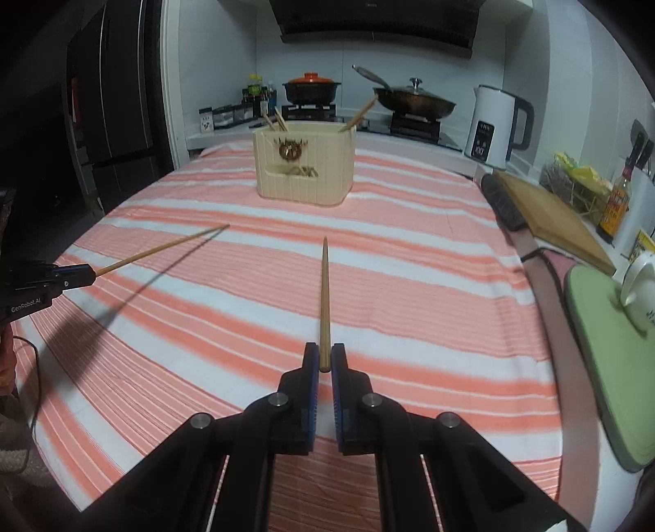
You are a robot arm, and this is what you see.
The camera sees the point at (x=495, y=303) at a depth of 24.7 centimeters.
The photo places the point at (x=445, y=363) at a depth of 20.0 centimeters.
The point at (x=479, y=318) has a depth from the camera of 23.4 centimeters.
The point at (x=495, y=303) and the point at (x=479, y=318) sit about 3.9 centimeters from each other.
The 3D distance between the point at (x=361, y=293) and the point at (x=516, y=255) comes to 27.2 centimeters.
